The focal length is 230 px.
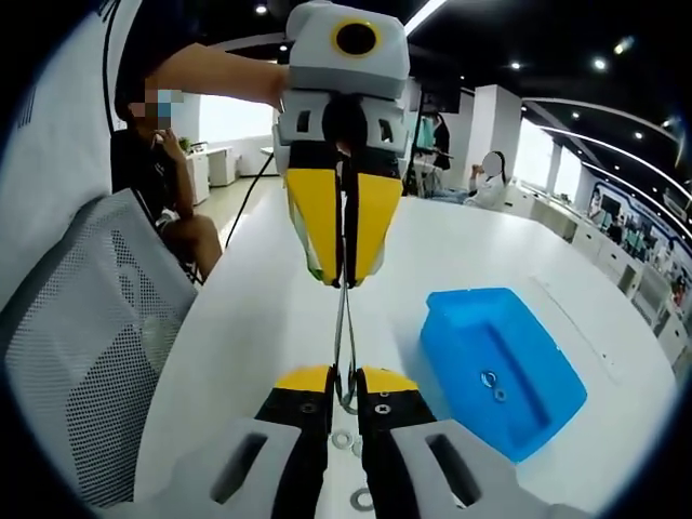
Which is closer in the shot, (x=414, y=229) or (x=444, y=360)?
(x=444, y=360)

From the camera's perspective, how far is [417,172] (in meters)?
2.06

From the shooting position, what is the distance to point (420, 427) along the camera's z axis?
2.19 inches

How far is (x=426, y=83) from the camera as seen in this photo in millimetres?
1354

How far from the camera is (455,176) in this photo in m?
3.93

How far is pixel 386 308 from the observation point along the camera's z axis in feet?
0.85

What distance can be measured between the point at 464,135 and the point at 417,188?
2.69 metres

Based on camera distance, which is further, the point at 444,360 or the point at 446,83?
the point at 446,83

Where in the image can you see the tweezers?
[344, 315]

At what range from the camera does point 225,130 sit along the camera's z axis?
3.37 meters

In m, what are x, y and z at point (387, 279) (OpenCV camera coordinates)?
(0.054, 0.020, 0.308)

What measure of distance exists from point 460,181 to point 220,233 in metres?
4.25

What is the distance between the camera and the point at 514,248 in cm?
47.2

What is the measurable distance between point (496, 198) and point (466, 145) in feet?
9.13

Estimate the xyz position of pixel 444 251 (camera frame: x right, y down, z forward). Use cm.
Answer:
(18.1, -2.5, 40.1)

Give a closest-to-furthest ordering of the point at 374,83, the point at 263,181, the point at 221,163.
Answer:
the point at 374,83, the point at 221,163, the point at 263,181

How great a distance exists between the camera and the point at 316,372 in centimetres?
9.5

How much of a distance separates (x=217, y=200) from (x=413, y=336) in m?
3.43
